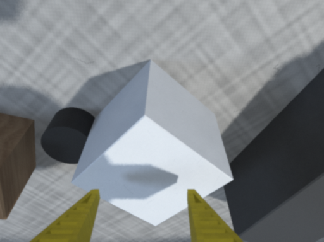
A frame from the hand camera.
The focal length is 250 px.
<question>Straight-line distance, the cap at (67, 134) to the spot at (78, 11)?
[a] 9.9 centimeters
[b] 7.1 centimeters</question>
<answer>[b] 7.1 centimeters</answer>
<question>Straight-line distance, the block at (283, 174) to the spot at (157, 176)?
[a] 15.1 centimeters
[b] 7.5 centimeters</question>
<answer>[b] 7.5 centimeters</answer>
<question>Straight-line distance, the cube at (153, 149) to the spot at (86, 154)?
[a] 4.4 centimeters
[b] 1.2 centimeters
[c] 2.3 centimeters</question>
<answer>[a] 4.4 centimeters</answer>
